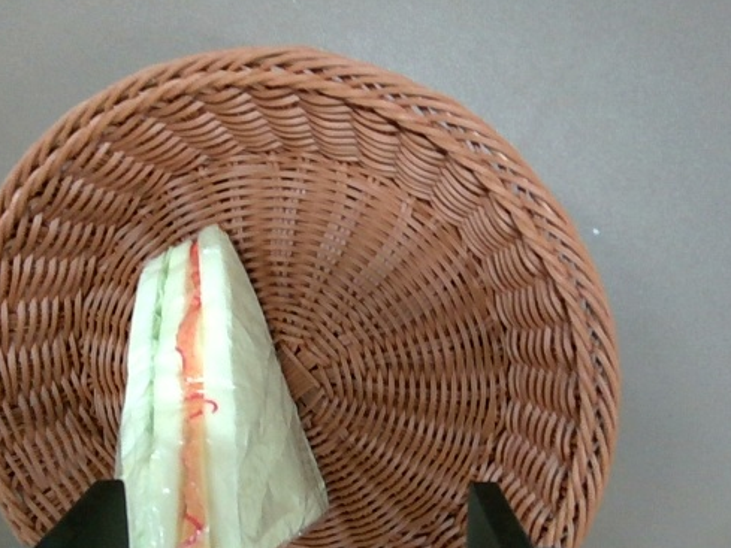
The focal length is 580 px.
more distant of the reddish-brown wicker basket seen at (492, 329) / the sandwich seen at (214, 423) = reddish-brown wicker basket
point-to-point distance the surface at (535, 72)–the sandwich seen at (214, 423) (mm) = 207
the surface at (118, 269) z distance from camera (mm) = 286
lens-to-surface at (535, 72) distance (mm) = 270
